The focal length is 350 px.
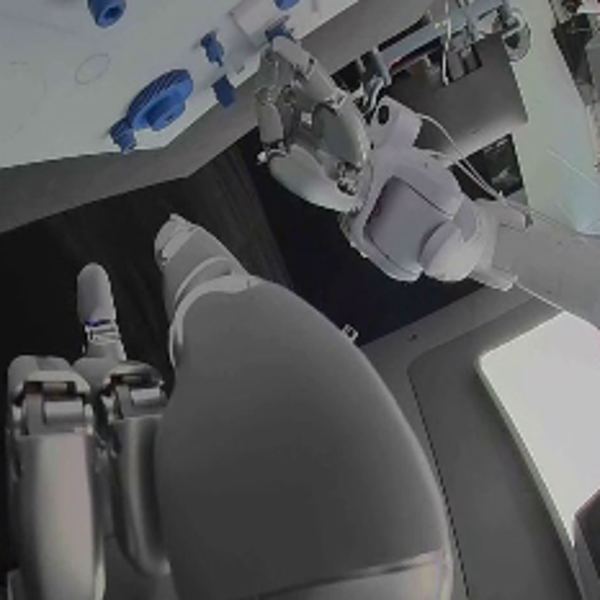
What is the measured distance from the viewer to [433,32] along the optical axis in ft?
4.262

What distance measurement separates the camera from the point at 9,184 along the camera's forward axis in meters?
0.199

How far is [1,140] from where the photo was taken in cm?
14.1

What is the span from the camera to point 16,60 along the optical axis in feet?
0.344

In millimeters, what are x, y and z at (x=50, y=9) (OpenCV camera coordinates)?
(-82, -89, 86)

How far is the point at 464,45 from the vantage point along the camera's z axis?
142.9 cm

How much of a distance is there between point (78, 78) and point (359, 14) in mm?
390

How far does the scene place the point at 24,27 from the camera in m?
0.094

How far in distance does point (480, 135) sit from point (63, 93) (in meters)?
1.676

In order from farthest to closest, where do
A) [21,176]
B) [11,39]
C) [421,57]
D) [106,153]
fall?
[421,57] → [106,153] → [21,176] → [11,39]

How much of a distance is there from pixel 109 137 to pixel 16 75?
6.05 inches

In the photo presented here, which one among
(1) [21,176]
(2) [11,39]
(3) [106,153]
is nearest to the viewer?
(2) [11,39]

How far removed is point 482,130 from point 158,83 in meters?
1.587

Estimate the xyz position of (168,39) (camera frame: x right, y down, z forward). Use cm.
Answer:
(-7.6, -13.9, 19.3)

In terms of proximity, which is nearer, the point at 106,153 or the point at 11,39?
the point at 11,39

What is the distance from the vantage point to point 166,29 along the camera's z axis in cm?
18.1

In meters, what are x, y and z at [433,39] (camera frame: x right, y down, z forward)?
(0.666, -0.920, 1.426)

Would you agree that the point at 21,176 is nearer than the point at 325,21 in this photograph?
Yes

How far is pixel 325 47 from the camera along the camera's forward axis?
1.584 ft

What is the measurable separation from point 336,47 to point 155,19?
42.6 cm

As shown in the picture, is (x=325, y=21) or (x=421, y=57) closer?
(x=325, y=21)

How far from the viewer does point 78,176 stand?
0.298 m
